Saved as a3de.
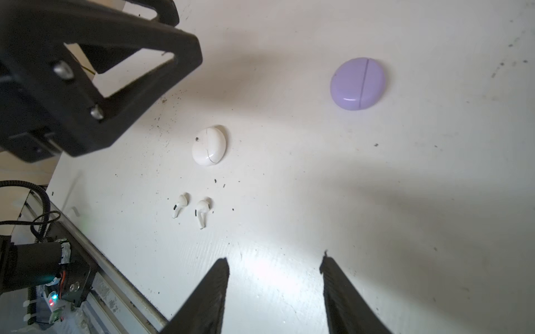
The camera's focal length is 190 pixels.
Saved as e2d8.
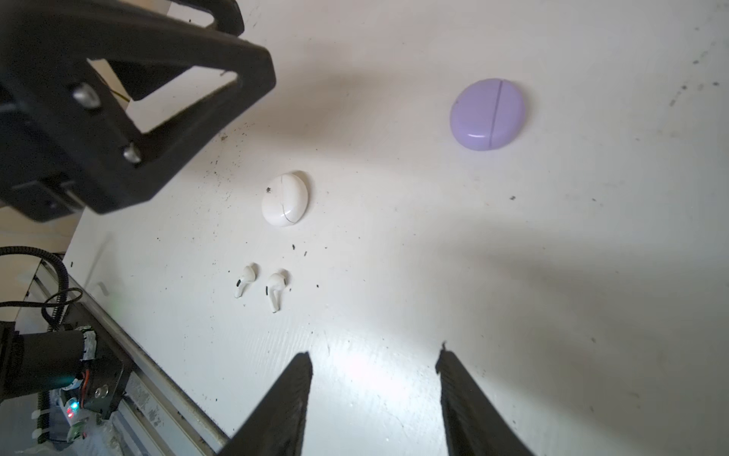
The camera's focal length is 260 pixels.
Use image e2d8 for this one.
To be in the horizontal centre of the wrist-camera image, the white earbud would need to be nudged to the right.
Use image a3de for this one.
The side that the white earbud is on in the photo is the left.
